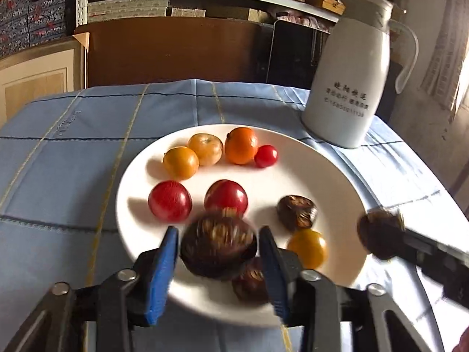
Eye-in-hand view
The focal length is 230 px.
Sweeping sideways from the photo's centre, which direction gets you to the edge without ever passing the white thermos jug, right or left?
left
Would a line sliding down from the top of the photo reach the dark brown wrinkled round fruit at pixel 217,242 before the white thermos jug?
no
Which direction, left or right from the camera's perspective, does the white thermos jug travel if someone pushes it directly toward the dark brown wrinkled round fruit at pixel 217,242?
left
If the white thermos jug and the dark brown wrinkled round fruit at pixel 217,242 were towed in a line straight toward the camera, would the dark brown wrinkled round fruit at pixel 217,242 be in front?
yes
